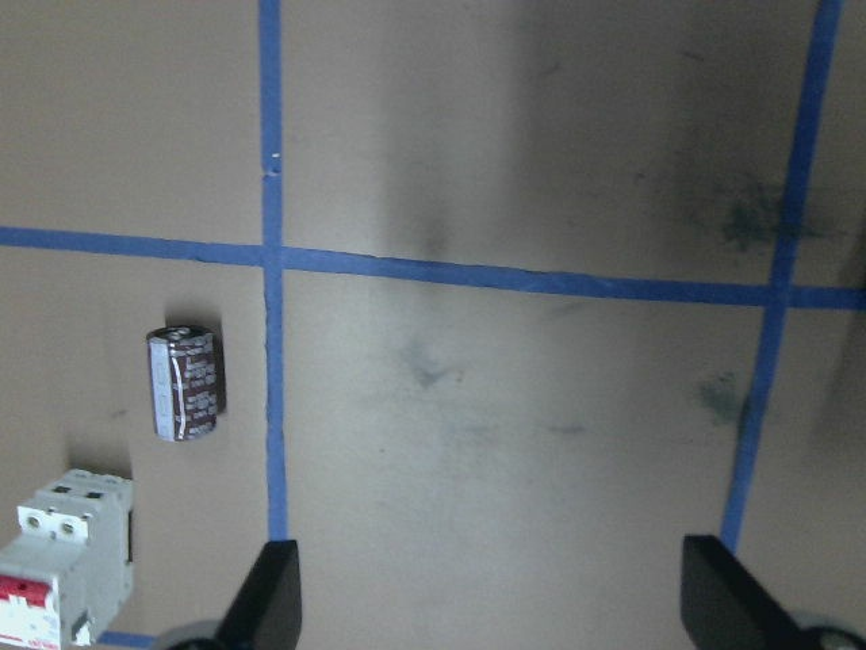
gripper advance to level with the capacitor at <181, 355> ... 13.8 centimetres.
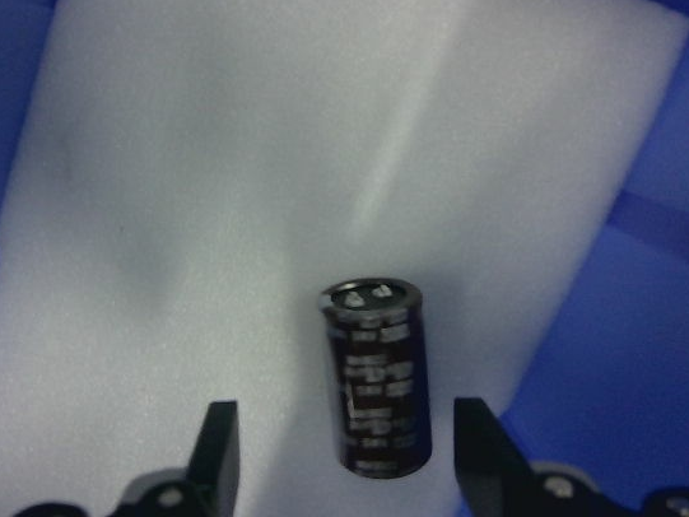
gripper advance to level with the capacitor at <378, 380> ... 4.4 centimetres.
